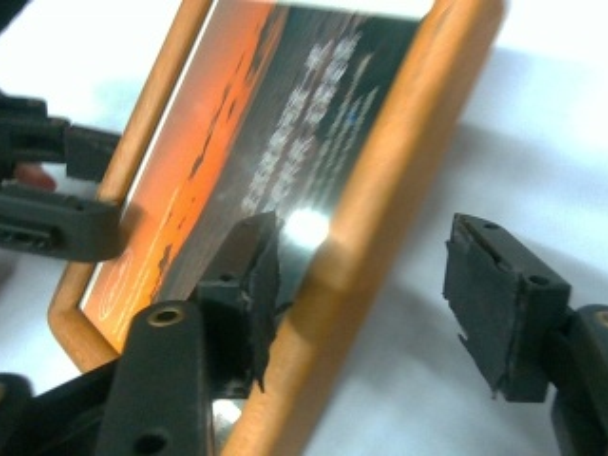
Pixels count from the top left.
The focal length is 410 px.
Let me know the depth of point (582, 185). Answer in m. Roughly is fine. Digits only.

0.13

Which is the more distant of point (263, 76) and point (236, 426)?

point (263, 76)

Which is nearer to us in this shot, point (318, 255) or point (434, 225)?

point (318, 255)

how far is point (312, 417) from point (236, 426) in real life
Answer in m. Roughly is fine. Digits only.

0.03

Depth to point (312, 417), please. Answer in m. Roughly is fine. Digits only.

0.11

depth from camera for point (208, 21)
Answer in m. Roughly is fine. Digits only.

0.16

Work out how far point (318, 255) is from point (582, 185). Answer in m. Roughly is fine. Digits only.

0.09

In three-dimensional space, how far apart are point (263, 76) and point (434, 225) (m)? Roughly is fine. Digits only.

0.08

